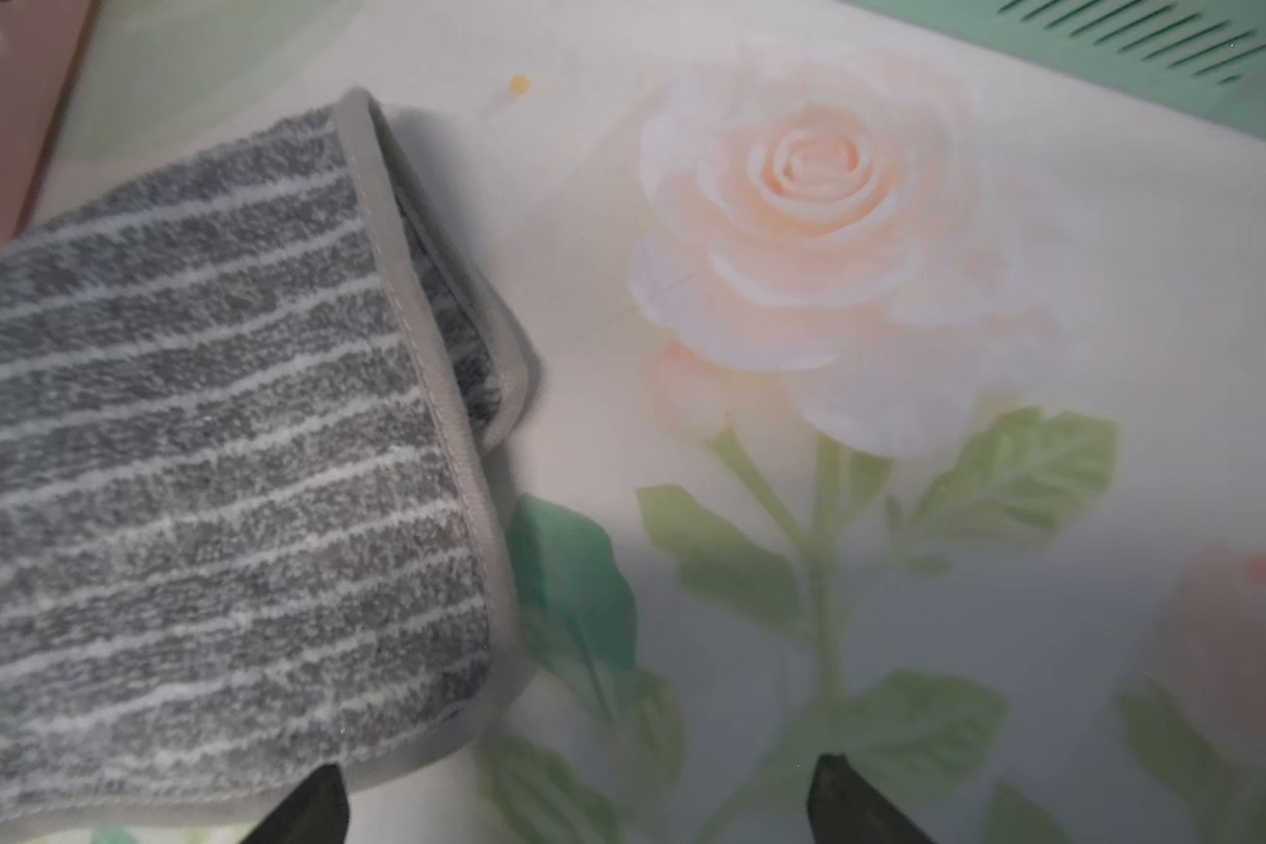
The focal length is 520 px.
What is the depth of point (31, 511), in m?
0.115
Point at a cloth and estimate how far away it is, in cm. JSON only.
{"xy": [161, 570], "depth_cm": 11.7}
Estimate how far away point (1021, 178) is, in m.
0.146
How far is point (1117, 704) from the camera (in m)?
0.123
